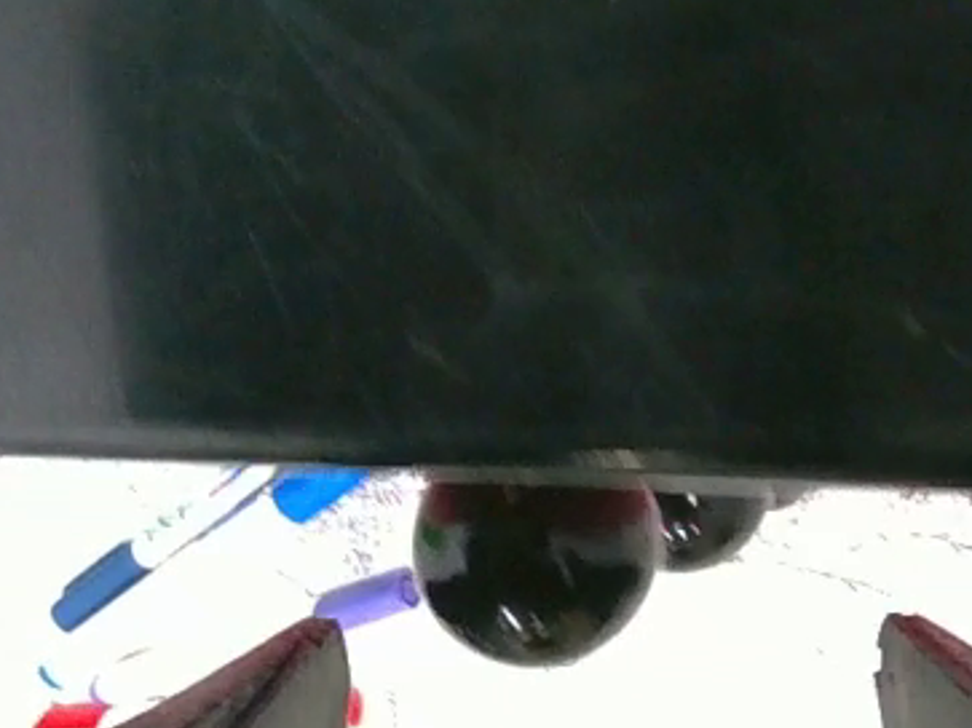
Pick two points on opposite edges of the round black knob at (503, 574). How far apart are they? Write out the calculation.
Real size: about 2.8 cm
Edge pixels: (414, 570), (652, 582)
Apparent size = sqrt((652 - 414)^2 + (582 - 570)^2) = 238 px
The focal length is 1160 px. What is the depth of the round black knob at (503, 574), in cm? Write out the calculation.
Depth = focal length * real size / apparent size = 1160 * 2.8 / 238 = 13.6 cm
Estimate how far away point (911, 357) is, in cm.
9.1
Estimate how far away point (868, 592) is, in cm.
28.3
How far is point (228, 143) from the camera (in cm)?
10.9
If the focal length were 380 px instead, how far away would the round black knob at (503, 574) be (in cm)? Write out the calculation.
Depth = focal length * real size / apparent size = 380 * 2.8 / 238 = 4.5 cm
